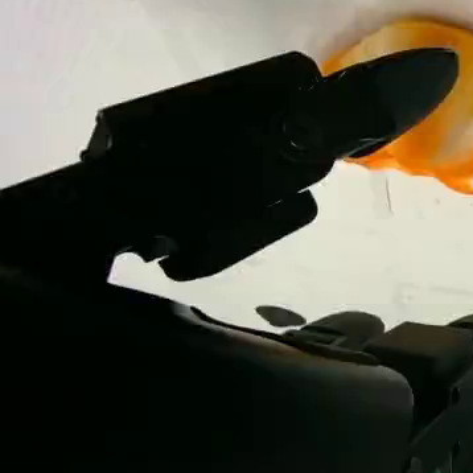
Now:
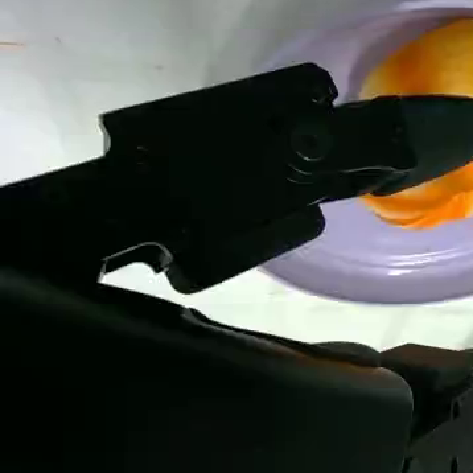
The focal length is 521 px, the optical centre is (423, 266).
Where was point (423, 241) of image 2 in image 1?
out of view
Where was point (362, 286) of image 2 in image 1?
out of view
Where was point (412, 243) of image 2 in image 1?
out of view
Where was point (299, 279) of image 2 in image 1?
out of view
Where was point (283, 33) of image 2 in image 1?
out of view
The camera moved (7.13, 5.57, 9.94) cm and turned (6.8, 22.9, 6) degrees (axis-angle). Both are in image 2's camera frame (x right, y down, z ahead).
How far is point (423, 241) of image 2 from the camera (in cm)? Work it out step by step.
Match in image 1: out of view, so can't triangulate
Depth ~ 30.1 cm
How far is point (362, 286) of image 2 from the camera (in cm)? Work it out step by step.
Match in image 1: out of view, so can't triangulate
Depth ~ 29.9 cm
